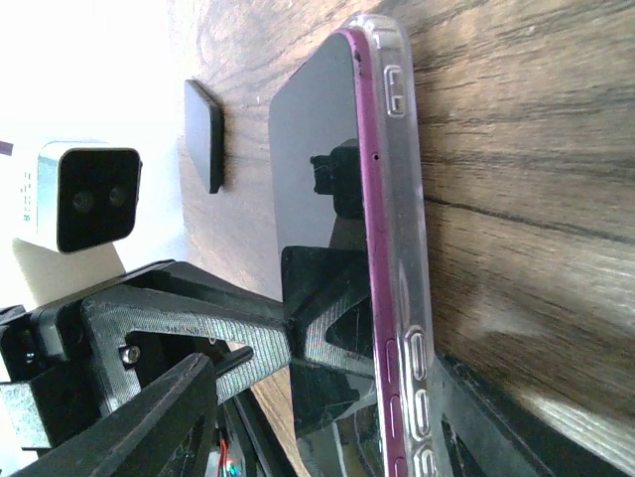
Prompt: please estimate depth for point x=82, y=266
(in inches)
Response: ~7.0 in.

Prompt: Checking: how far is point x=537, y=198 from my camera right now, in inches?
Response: ~2.9 in.

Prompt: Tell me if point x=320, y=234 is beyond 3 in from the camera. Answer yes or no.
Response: Yes.

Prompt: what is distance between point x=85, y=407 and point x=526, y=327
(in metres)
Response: ~0.164 m.

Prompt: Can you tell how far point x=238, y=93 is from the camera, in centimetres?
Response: ~25.0 cm.

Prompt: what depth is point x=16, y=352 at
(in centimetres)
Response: ~13.9 cm.

